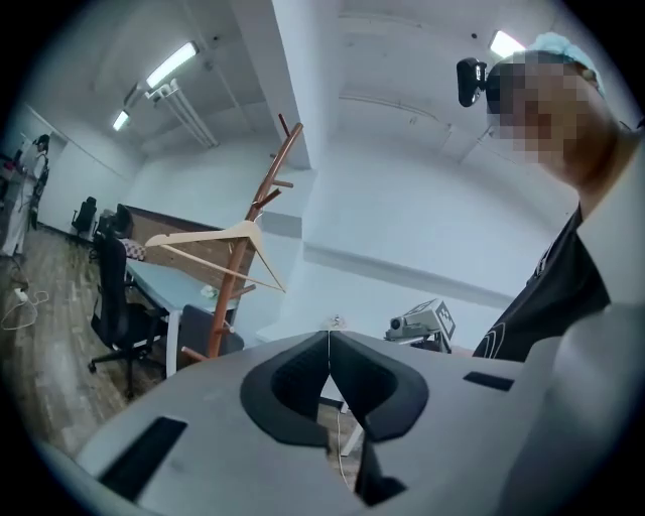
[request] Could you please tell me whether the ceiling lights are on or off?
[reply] The ceiling lights are on.
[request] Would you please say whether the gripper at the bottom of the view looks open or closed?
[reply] The gripper looks mostly closed, with its dark jaws meeting at the far tips.
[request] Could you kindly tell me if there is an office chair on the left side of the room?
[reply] Yes, there is.
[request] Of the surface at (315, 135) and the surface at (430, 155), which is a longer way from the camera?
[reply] The surface at (430, 155).
